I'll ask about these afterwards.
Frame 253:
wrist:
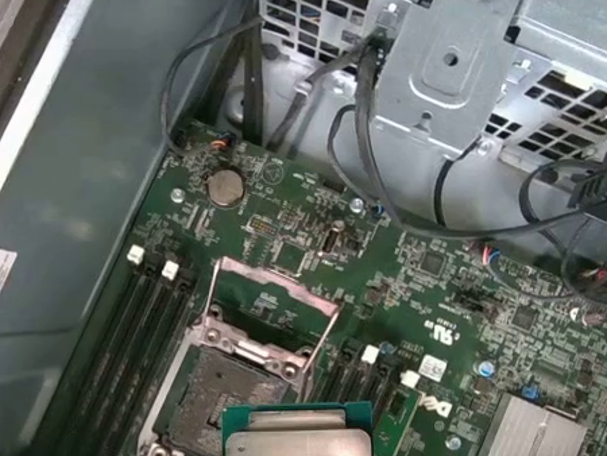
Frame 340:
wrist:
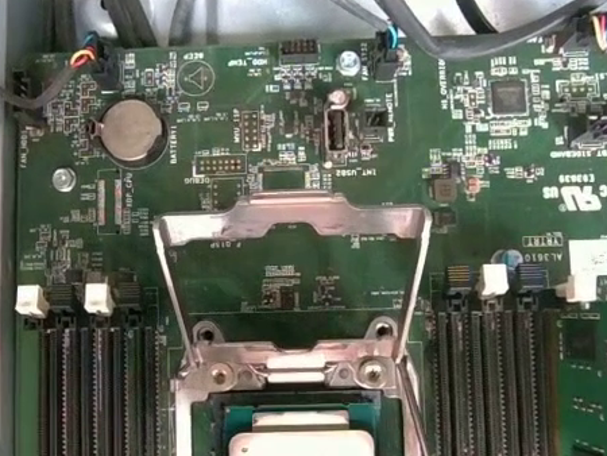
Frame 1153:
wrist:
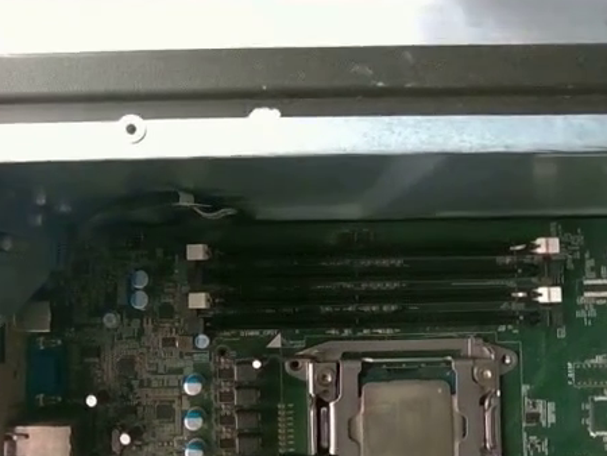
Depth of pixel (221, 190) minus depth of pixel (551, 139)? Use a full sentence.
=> In this image, pixel (221, 190) is behind pixel (551, 139) by roughly 9.8 cm.
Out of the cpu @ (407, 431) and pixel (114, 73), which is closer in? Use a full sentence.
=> Between the cpu @ (407, 431) and pixel (114, 73), the one that comes first in depth is pixel (114, 73).
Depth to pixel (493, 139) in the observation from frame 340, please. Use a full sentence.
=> Along the camera's viewing axis, pixel (493, 139) in the observation from frame 340 is 17.9 cm out.
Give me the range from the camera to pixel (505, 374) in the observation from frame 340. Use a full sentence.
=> The z-distance from the camera to pixel (505, 374) in the observation from frame 340 is 16.4 cm.
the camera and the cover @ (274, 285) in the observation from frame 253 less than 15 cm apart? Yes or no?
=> No.
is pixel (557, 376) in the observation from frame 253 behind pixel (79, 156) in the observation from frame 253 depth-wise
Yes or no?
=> Yes.
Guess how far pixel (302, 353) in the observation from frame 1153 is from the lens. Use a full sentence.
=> The distance between the lens and pixel (302, 353) in the observation from frame 1153 is 23.3 cm.
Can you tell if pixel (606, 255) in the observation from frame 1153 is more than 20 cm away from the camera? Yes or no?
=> Yes.
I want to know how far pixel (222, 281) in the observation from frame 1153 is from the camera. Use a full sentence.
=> The z-distance from the camera to pixel (222, 281) in the observation from frame 1153 is 23.4 cm.
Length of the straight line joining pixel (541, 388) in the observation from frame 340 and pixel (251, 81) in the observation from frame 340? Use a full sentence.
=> A straight line from pixel (541, 388) in the observation from frame 340 to pixel (251, 81) in the observation from frame 340 would be 13.2 cm long.
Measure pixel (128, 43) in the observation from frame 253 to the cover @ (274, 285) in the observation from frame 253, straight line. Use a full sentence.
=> The actual distance between pixel (128, 43) in the observation from frame 253 and the cover @ (274, 285) in the observation from frame 253 is close to 14.4 cm.
